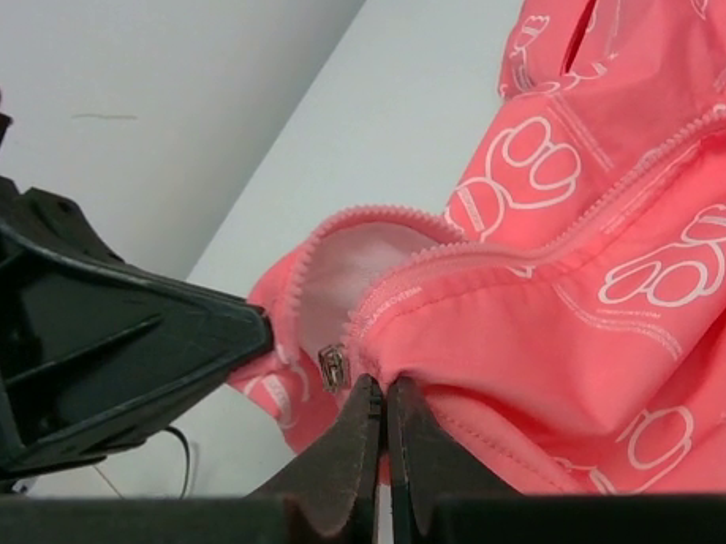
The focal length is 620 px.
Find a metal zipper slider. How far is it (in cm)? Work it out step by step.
Pixel: (331, 355)
Edge pixels: (330, 347), (338, 389)
Size in the image = sqrt((338 - 330)^2 + (389 - 347)^2) = 43 px
Real size ≈ 1.1 cm
Distance from the camera = focal length * real size / size in the image = 620 * 1.1 / 43 = 15.9 cm
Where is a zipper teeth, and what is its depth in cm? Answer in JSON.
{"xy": [412, 271], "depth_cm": 16.7}
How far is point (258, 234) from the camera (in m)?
0.670
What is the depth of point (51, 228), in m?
0.216
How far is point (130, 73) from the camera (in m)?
0.738
